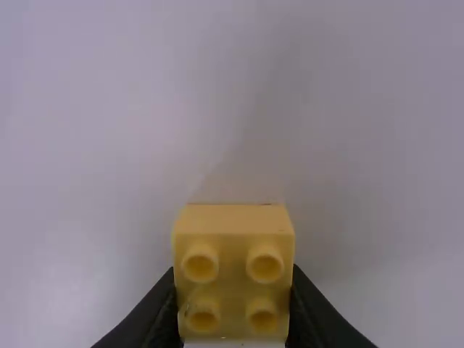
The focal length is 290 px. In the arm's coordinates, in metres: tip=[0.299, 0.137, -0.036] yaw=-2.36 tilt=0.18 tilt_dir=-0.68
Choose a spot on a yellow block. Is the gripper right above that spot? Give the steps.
Yellow block: at (233, 291)
Spot straight below the gripper: (234, 281)
Gap right in the image ≈ 0.000 m
Gap up in the image ≈ 0.008 m, ignoring height (the point only appears below the landing spot because of the viewpoint)
Image right, in the arm's axes = (cos(yaw), sin(yaw)) = (cos(-2.36), sin(-2.36)) = (-0.710, -0.704)
Image up, in the arm's axes = (-sin(yaw), cos(yaw)) = (0.704, -0.710)
Move = gap right * image right + gap up * image up = 0.000 * (-0.710, -0.704) + 0.008 * (0.704, -0.710) = (0.006, -0.006) m
New position = tip + move = (0.299, 0.137) + (0.006, -0.006) = (0.305, 0.131) m
Distance to move = sqrt(0.006^2 + (-0.006)^2) = 0.008 m
Lined up (within 0.02 m)? 0.008 < 0.02, so yes
